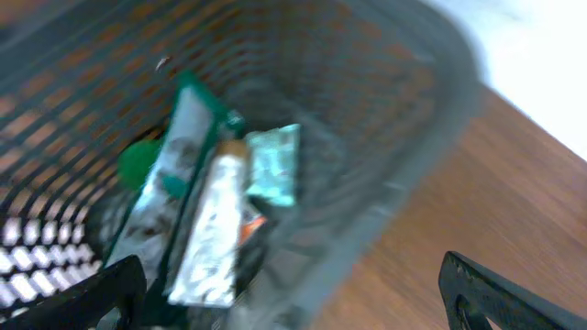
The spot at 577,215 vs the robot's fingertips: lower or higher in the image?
higher
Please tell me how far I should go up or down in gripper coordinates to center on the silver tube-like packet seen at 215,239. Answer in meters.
down: 0.173 m
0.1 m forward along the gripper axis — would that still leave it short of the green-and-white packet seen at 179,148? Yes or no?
yes
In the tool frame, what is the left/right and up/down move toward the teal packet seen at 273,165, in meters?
left: 0.029 m and down: 0.113 m
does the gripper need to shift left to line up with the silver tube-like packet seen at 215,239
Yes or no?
yes
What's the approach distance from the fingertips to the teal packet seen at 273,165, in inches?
12.1 in
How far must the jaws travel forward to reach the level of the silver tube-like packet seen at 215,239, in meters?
0.220 m
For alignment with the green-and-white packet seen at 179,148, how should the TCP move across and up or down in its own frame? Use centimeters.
left: 13.6 cm and down: 6.4 cm
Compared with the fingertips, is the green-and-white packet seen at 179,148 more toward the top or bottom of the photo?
top
